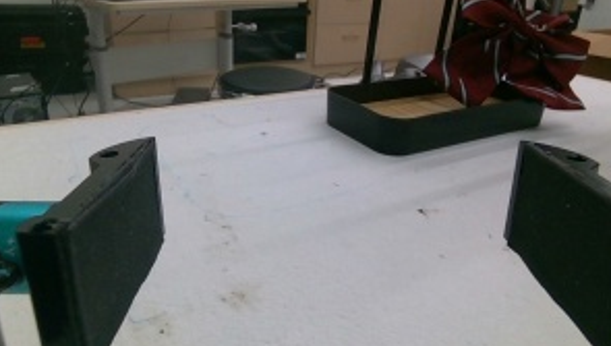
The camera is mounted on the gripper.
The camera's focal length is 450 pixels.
depth from camera for point (477, 247)

about 24.1 cm

Point (477, 247) and point (170, 112): distance?

about 28.7 cm

Along the viewing direction, how far away is point (206, 202)?

about 26.7 cm

From where the camera is, is point (170, 112) the more distant one compared to point (351, 303)? Yes or no?

yes

